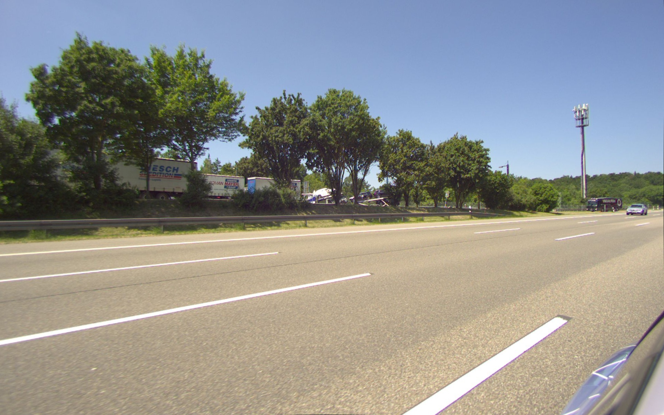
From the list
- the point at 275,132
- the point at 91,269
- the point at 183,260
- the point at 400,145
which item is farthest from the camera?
the point at 400,145

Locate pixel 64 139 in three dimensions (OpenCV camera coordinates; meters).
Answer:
(-15.16, -3.55, 19.78)

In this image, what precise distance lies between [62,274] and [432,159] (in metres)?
39.0

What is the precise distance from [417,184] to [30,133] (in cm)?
3459

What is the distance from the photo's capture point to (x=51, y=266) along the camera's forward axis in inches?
299

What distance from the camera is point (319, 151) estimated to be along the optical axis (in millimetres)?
33149

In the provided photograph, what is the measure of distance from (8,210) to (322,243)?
1493 centimetres

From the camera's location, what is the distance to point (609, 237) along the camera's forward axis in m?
15.7

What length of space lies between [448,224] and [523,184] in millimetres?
40877

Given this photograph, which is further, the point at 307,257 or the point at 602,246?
the point at 602,246

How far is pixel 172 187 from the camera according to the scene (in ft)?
101

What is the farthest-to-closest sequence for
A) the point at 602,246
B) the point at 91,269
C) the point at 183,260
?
the point at 602,246, the point at 183,260, the point at 91,269

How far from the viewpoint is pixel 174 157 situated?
2544cm

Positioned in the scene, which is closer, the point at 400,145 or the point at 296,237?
the point at 296,237

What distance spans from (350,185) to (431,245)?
1057 inches

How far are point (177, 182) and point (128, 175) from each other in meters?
3.89

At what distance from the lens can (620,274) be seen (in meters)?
7.35

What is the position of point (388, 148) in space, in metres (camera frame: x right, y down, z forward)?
(6.43, -5.55, 35.93)

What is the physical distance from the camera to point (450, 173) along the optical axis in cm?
4321

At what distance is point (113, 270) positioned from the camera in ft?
23.9

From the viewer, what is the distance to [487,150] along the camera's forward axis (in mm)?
44504

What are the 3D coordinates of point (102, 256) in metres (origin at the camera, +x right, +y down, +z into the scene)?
(-5.94, 1.34, 9.05)

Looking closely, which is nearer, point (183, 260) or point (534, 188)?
point (183, 260)
